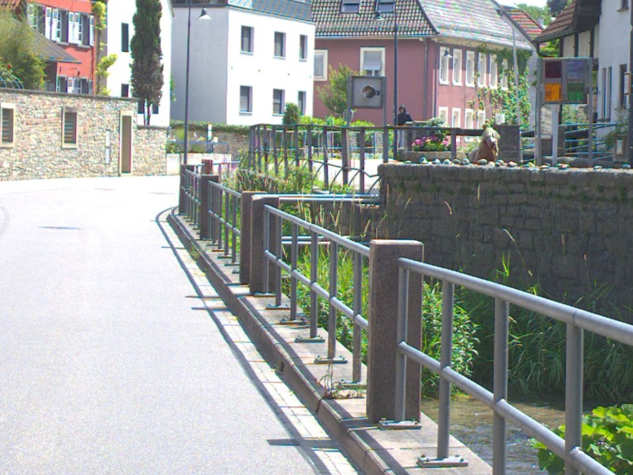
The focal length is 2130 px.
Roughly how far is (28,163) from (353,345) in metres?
52.7

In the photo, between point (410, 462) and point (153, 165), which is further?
point (153, 165)

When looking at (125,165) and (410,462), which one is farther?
(125,165)

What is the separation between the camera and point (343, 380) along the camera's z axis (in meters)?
14.7

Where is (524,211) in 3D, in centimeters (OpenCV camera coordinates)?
(217, -27, 2212)

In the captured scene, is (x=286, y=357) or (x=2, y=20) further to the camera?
(x=2, y=20)

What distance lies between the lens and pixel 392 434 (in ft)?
41.2

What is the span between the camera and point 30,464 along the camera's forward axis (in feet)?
38.1

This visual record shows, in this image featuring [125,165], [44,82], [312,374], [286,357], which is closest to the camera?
[312,374]

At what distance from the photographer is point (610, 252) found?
20.9 metres

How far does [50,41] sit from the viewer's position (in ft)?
234

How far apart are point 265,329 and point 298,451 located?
8803 millimetres

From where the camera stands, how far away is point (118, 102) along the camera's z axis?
250 ft

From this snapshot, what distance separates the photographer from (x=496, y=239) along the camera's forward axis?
74.1ft

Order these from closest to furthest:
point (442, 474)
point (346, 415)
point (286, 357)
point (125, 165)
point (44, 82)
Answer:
point (442, 474)
point (346, 415)
point (286, 357)
point (44, 82)
point (125, 165)

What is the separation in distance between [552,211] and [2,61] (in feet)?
159

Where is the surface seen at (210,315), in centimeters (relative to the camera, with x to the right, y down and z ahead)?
(-111, 81, 2234)

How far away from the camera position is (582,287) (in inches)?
835

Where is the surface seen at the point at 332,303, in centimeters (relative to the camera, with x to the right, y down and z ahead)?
(15, 61, 2004)

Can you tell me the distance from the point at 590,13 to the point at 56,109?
18.5m

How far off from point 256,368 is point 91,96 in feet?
187

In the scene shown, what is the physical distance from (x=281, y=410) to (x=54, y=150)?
57.3 m

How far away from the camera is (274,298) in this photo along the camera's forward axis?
76.7 ft
